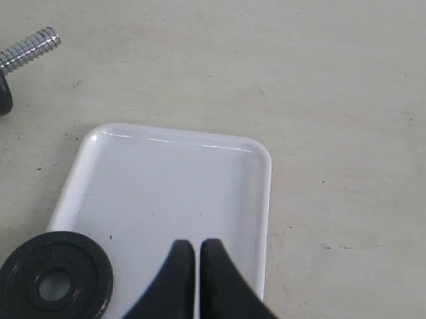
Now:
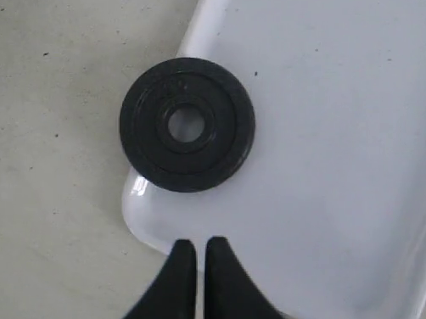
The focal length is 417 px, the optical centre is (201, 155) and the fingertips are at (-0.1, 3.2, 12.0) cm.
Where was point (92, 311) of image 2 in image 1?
out of view
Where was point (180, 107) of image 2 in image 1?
[49, 272]
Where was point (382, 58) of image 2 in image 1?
[196, 213]
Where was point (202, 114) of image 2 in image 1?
[68, 274]
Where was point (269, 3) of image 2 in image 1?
[115, 187]
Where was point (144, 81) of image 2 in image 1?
[17, 255]
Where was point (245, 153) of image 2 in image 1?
[107, 299]
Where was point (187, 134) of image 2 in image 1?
[55, 293]
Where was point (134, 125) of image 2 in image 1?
[7, 293]
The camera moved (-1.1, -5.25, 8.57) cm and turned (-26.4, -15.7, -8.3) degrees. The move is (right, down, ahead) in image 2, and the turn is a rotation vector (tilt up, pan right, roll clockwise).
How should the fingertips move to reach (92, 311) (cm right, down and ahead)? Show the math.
Match in image 1: out of view, so can't triangulate
Depth by eye ≈ 30.0 cm
Right of the camera = (x − centre x) × depth ÷ focal length = (92 − 201) × 30.0 ÷ 417 = -7.8 cm
Down from the camera = (y − centre y) × depth ÷ focal length = (311 − 155) × 30.0 ÷ 417 = 11.2 cm
From the fingertips = (right, down, depth) − fingertips = (-7.8, 11.2, 30.0) − (-0.1, 3.2, 12.0) = (-7.7, 8.0, 18.0) cm
Between the fingers? no
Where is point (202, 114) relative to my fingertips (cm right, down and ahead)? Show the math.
Match in image 1: (68, 274)
Lens distortion: small
Corrected for the turn = (68, 274) rotated by (26.4, 15.7, 8.3) degrees = (188, 65)
Shift in y = 65 − 114 = -49 px
Pixels from centre = 65 − 155 = -90 px
Depth = (focal length × move down − pixels from centre × move ahead) ÷ shift = (417 × (-5.25) − (-90) × 8.57) ÷ (-49) = (-2189.25 − (-771.3)) ÷ (-49) = -1417.95 ÷ (-49) = 28.9 cm
Right of the camera = (x − centre x) × depth ÷ focal length = (202 − 201) × 28.9 ÷ 417 = 0.1 cm
Down from the camera = (y − centre y) × depth ÷ focal length = (114 − 155) × 28.9 ÷ 417 = -2.8 cm
From the fingertips = (right, down, depth) − fingertips = (0.1, -2.8, 28.9) − (-0.1, 3.2, 12.0) = (0.2, -6.0, 16.9) cm
Between the fingers? no
